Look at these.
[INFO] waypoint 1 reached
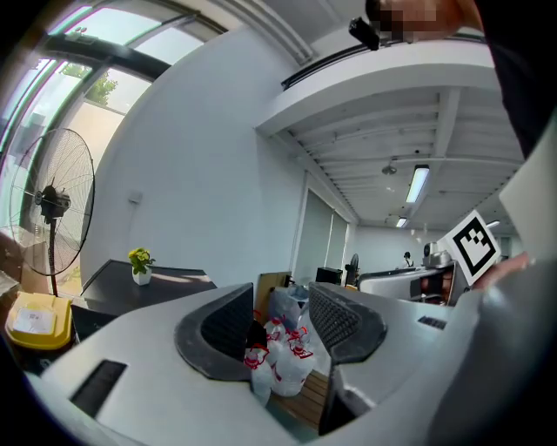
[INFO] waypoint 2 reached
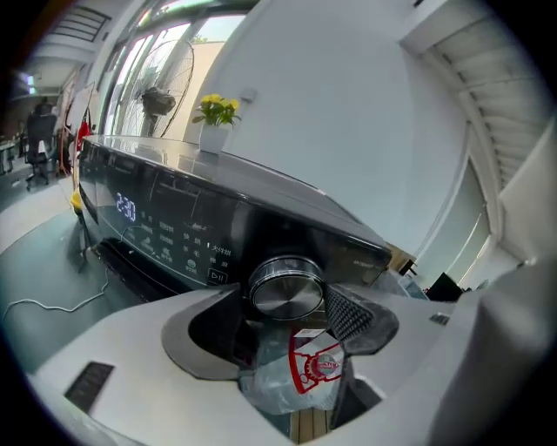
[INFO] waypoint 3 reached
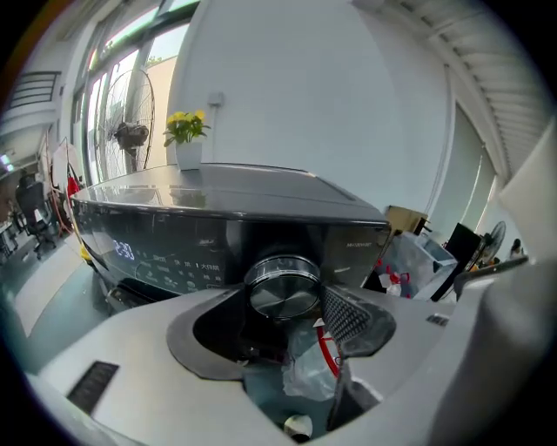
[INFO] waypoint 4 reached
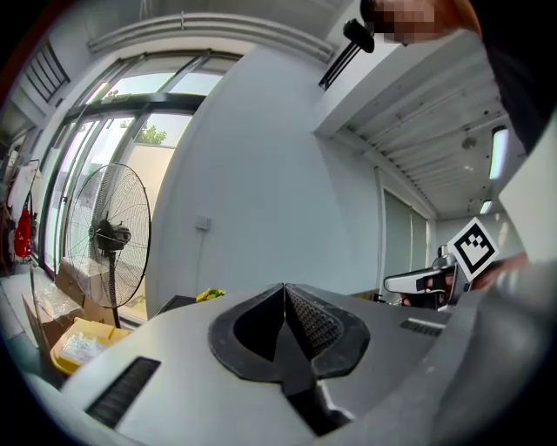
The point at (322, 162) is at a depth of 1.26 meters.
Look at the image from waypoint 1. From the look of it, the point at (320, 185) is 2.63 meters from the camera.
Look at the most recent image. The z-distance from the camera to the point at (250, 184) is 0.97 meters.
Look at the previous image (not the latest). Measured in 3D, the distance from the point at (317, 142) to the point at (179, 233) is 0.86 meters.
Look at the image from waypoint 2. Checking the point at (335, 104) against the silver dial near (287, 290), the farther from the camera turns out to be the point at (335, 104).
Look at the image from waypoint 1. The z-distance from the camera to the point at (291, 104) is 1.01 meters.
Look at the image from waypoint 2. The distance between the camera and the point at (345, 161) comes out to 0.76 meters.
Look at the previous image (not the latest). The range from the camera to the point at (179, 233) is 0.08 meters.
